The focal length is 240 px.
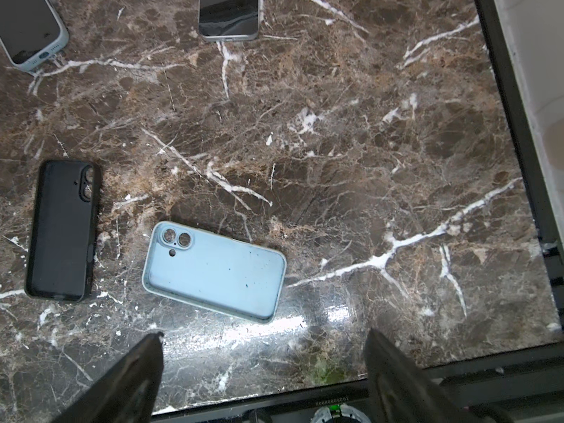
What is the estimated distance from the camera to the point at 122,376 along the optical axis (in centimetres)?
6.8

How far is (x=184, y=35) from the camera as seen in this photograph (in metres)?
0.271

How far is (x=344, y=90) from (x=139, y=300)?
0.319 m

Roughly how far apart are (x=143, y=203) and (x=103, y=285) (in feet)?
0.323

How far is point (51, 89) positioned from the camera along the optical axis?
26.5cm

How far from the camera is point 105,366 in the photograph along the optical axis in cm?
24.9

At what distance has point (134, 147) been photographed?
0.262 m

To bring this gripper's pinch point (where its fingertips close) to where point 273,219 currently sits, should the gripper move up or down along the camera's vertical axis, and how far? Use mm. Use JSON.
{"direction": "up", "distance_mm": 41}

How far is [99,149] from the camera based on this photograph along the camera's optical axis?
10.29 inches

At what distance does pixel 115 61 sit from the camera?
0.268m

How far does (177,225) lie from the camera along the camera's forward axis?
25.1 centimetres

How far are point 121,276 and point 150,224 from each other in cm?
6.4

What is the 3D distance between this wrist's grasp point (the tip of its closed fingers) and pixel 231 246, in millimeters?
168

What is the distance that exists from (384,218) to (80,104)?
0.373 m

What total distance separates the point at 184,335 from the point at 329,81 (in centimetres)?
31.0

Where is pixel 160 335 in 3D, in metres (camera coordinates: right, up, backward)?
(-0.135, -0.128, -0.252)

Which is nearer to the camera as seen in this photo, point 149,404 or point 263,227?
point 149,404

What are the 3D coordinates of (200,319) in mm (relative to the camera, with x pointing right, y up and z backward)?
(-90, -111, -254)

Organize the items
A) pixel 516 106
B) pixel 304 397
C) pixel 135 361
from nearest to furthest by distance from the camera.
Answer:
pixel 135 361
pixel 304 397
pixel 516 106

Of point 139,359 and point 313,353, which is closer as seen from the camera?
point 139,359

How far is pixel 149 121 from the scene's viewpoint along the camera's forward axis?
10.41 inches

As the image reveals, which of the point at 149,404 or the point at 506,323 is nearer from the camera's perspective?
the point at 149,404

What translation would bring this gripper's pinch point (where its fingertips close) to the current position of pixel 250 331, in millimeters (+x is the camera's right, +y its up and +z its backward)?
(-27, -72, -160)

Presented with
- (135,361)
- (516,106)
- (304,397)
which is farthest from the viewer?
(516,106)

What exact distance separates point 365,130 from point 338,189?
0.225 ft

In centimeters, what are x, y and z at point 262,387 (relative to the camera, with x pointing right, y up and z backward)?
(-2.1, -17.6, -25.2)

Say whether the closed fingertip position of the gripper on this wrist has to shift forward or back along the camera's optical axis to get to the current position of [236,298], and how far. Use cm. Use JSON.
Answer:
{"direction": "forward", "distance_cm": 16.0}
